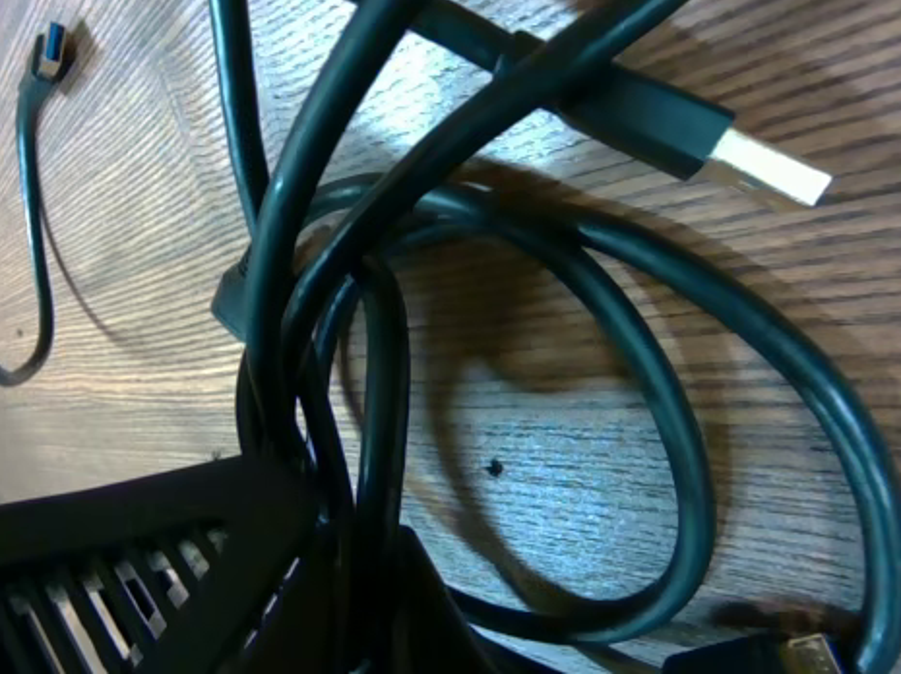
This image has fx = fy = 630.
Which one's closer to my fingers, the small plug at (x=53, y=53) or the USB plug at (x=725, y=155)? USB plug
